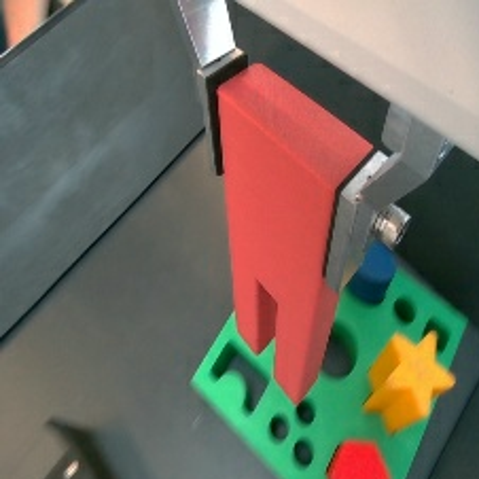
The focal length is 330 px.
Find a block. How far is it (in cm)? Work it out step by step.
Pixel: (359, 477)
Endpoints: (329, 477), (388, 477)
Size in the image = 388 - 329 = 59 px
Physical size: about 5.2 cm
Distance from the camera = focal length * physical size / size in the image = 330 * 5.2 / 59 = 29.1 cm
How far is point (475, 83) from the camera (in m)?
0.062
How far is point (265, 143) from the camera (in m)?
0.124
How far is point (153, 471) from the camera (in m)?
0.399
